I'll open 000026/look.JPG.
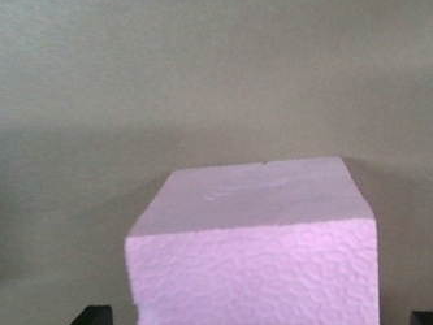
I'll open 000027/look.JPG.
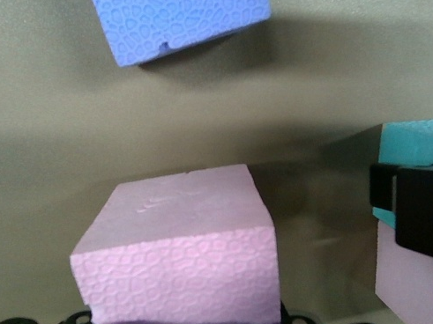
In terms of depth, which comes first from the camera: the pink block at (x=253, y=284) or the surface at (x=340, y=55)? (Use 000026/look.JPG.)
pink block at (x=253, y=284)
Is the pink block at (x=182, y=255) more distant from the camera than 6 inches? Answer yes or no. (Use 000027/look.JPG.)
no
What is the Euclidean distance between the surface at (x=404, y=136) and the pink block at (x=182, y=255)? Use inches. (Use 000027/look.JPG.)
5.8
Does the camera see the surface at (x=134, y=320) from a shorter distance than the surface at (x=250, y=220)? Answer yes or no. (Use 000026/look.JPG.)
no
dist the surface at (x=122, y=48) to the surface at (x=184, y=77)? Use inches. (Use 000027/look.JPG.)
2.6
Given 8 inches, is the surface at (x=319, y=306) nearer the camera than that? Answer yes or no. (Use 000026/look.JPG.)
yes
